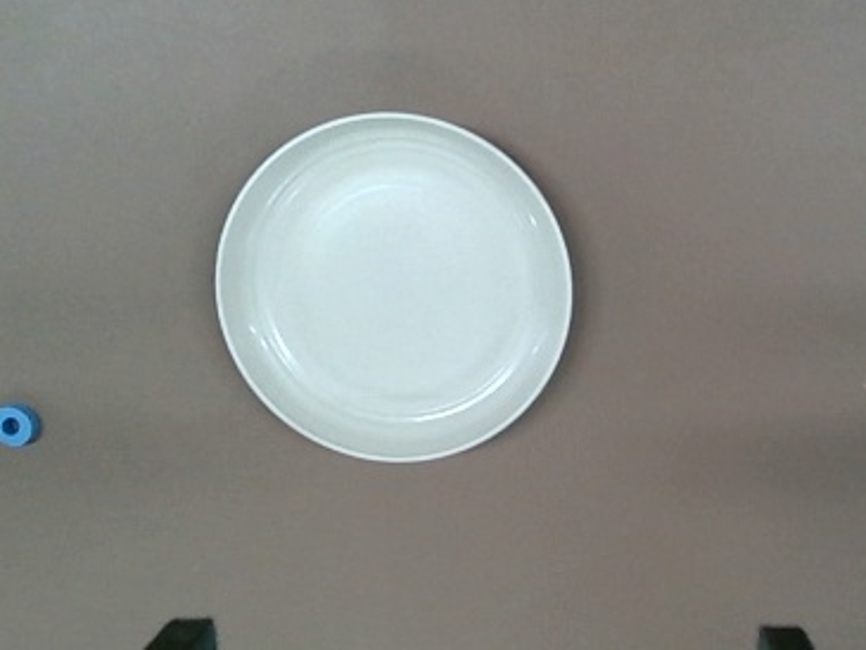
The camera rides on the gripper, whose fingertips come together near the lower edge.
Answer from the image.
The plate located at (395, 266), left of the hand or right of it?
left
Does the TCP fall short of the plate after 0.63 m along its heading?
nope
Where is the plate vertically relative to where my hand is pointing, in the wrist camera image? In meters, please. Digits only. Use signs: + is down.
-0.043
